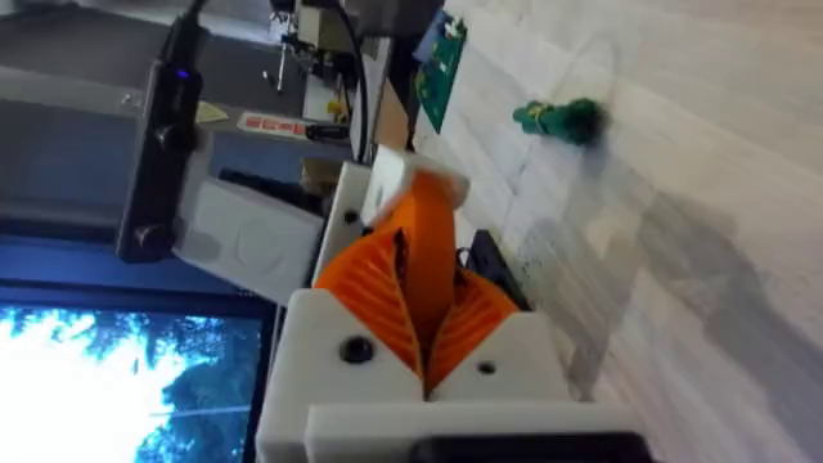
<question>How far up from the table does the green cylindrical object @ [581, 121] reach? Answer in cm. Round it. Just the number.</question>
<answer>2</answer>
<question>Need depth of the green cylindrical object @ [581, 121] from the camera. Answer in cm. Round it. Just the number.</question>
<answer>35</answer>
